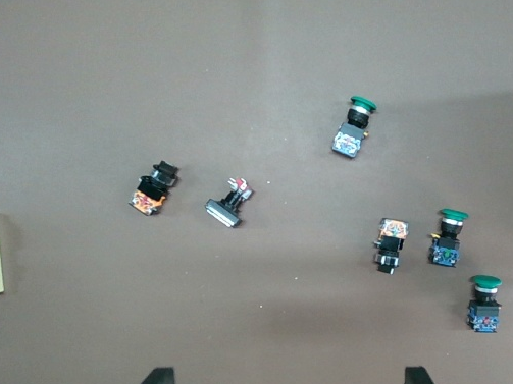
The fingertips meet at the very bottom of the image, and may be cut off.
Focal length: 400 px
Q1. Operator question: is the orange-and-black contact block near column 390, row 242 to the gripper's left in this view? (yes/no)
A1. no

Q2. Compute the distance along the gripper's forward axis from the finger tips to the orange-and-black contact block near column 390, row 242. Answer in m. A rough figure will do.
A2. ~0.39 meters

